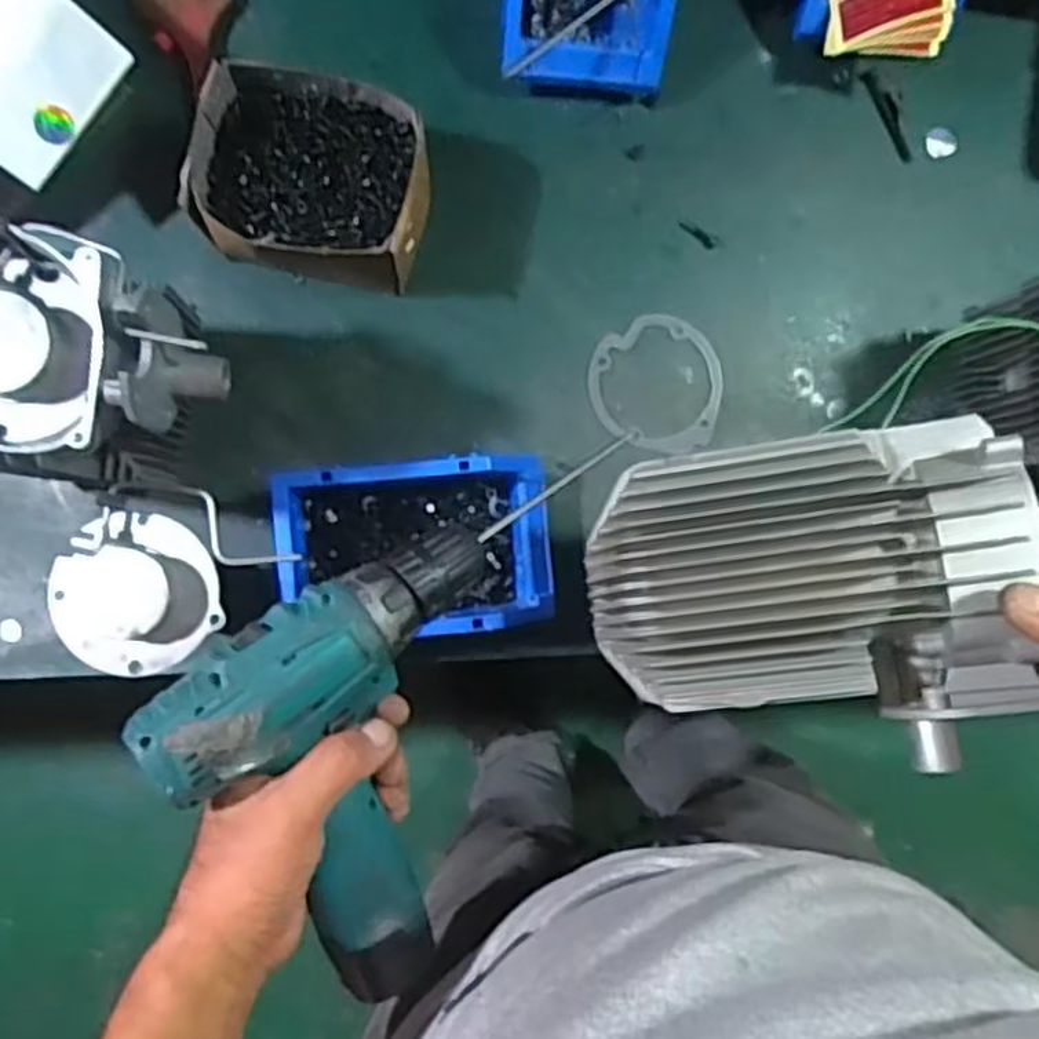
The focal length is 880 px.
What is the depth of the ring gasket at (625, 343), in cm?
65.7
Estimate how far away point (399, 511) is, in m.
0.568
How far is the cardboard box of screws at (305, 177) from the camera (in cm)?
60.5
